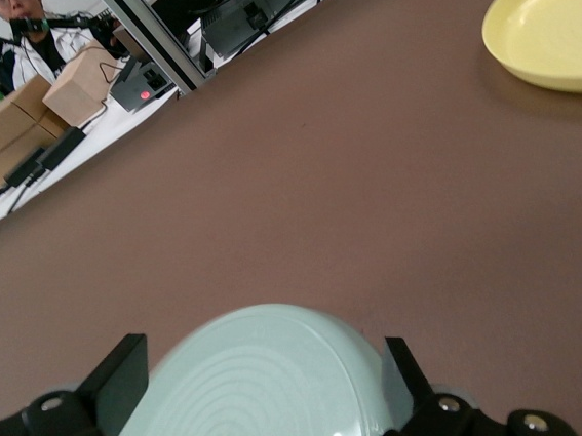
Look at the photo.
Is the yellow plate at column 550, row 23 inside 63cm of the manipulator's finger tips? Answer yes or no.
Yes.

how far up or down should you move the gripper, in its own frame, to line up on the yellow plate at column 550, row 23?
17.8cm up.

